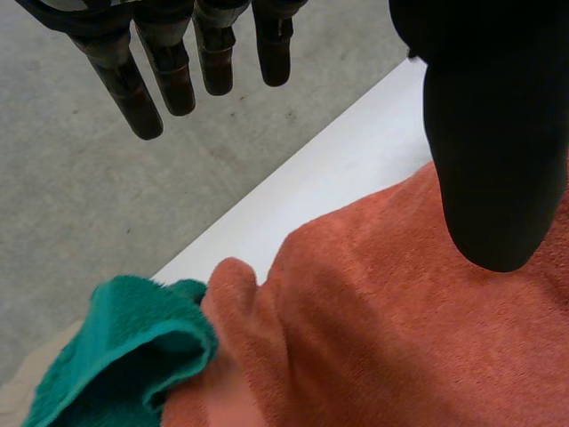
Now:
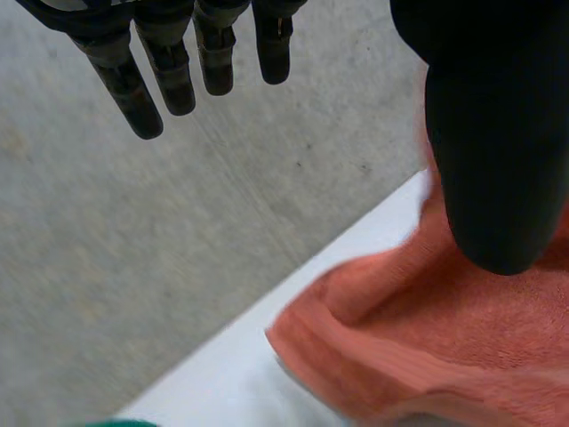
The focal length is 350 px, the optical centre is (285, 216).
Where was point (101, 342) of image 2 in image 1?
[77, 270]
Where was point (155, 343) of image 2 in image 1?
[122, 269]
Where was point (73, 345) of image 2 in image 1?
[53, 274]
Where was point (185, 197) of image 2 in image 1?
[135, 148]
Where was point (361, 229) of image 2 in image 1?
[287, 169]
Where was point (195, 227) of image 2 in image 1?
[146, 173]
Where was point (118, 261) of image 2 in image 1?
[82, 205]
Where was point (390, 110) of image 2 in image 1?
[313, 62]
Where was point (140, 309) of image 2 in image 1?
[107, 242]
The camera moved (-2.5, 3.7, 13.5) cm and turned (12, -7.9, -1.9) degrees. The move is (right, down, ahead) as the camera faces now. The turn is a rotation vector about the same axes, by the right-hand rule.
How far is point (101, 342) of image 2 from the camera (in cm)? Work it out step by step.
In image 1: (77, 270)
Lens distortion: small
Without the rotation = (77, 270) rotated by (-12, 7.9, 1.9) degrees = (126, 336)
Disparity in x = 126 − 101 = 25 px
Pixels from centre = 126 − 285 = -159 px
Depth = (focal length × move right − pixels from centre × move ahead) ÷ disparity = (350 × (-2.5) − (-159) × 13.5) ÷ 25 = (-875 − (-2146.5)) ÷ 25 = 1271.5 ÷ 25 = 50.9 cm
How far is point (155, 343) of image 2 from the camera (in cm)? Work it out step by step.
In image 1: (122, 269)
Lens distortion: small
Without the rotation = (122, 269) rotated by (-12, 7.9, 1.9) degrees = (168, 338)
Disparity in x = 168 − 155 = 13 px
Pixels from centre = 168 − 285 = -117 px
Depth = (focal length × move right − pixels from centre × move ahead) ÷ disparity = (350 × (-2.5) − (-117) × 13.5) ÷ 13 = (-875 − (-1579.5)) ÷ 13 = 704.5 ÷ 13 = 54.2 cm
